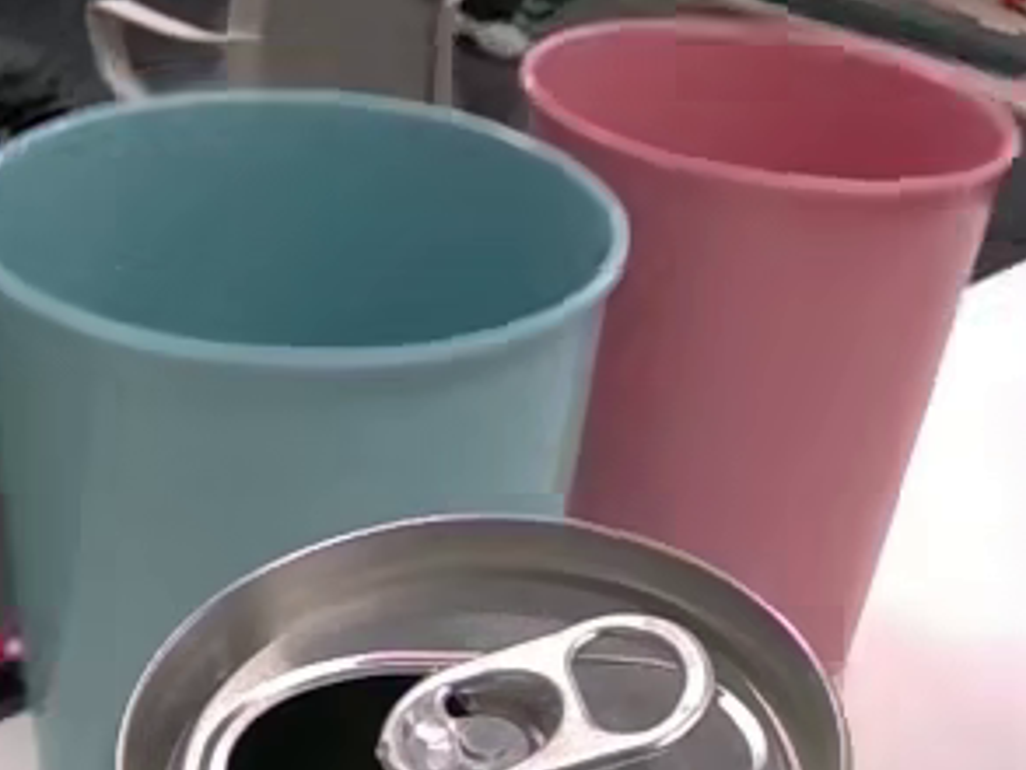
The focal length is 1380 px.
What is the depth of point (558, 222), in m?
0.38
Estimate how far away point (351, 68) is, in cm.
207.0
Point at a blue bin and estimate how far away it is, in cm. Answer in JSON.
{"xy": [194, 348], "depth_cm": 27.8}
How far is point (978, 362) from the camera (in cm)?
78.7
